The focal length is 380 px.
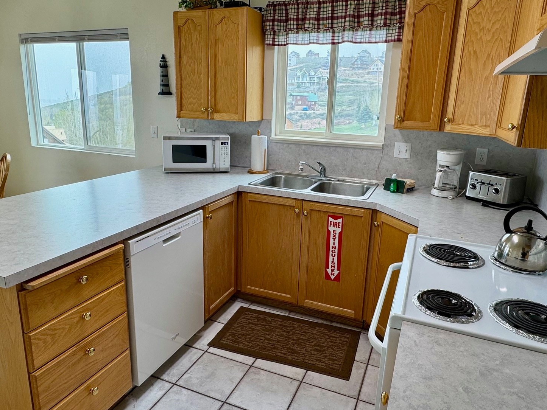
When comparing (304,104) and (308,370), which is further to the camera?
(304,104)

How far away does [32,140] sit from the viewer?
4096mm

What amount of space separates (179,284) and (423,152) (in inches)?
72.1

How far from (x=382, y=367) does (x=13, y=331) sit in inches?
47.5

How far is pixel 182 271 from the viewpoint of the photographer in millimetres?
2053

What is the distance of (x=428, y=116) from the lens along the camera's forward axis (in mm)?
2295

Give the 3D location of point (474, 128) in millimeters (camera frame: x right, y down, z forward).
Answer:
(1117, -428, 2074)

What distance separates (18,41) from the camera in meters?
3.86

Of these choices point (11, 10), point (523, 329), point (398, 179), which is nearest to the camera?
point (523, 329)

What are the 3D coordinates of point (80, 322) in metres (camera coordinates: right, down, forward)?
(-0.75, 0.45, 1.48)

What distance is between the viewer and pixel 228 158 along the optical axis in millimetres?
2865

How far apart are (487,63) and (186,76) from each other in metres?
2.02

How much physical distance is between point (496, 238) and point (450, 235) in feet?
0.63

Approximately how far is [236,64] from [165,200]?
3.90ft

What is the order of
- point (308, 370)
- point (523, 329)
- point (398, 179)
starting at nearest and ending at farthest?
1. point (523, 329)
2. point (308, 370)
3. point (398, 179)

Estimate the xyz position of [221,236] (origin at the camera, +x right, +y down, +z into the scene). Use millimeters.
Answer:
(-337, 200, 2453)

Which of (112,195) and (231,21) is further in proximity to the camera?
(231,21)

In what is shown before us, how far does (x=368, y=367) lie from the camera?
6.96 feet

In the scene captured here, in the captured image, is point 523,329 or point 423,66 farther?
point 423,66

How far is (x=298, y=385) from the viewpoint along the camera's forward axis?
199 centimetres

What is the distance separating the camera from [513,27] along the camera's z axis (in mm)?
1828

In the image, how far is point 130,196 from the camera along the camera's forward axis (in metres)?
2.12

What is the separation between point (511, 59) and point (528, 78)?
1.79 ft
